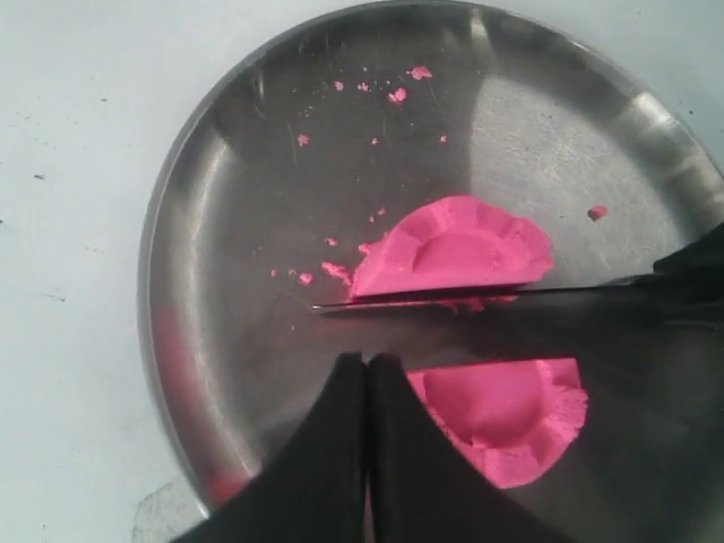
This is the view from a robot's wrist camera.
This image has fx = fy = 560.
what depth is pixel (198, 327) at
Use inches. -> 7.6 inches
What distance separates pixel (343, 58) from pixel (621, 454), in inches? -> 7.8 inches
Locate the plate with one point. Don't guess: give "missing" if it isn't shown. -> (226, 226)
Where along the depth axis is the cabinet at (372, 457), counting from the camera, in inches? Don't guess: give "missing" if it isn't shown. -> missing
